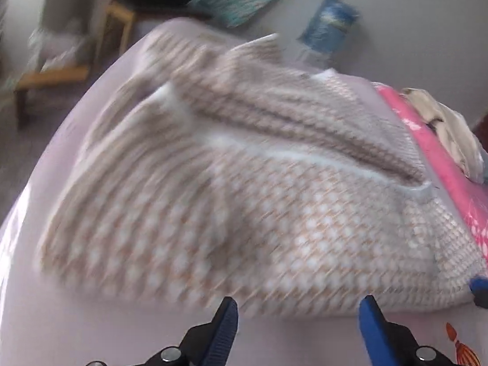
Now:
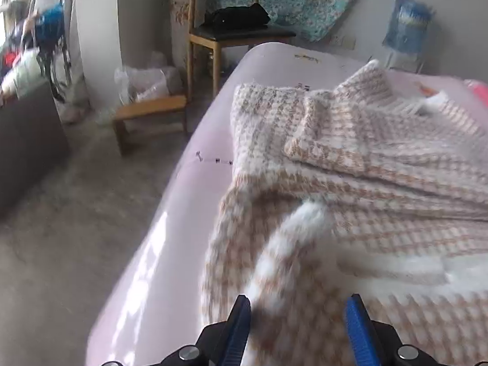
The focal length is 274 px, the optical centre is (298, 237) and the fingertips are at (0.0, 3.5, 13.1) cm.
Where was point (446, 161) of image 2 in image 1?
[307, 101]
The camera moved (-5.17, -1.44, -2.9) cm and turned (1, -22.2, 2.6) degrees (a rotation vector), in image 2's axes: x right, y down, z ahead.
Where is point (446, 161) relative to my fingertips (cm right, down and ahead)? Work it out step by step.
In image 1: (307, 101)
Lens distortion: too large to triangulate
Estimated depth: about 24.4 cm
Right of the camera: about 15.2 cm
Down from the camera: about -7.8 cm
From the fingertips = (right, down, depth) - fingertips = (15.2, -7.8, 24.4) - (0.0, 3.5, 13.1) = (15.2, -11.3, 11.3) cm
Would closing now pinch that exact spot? no
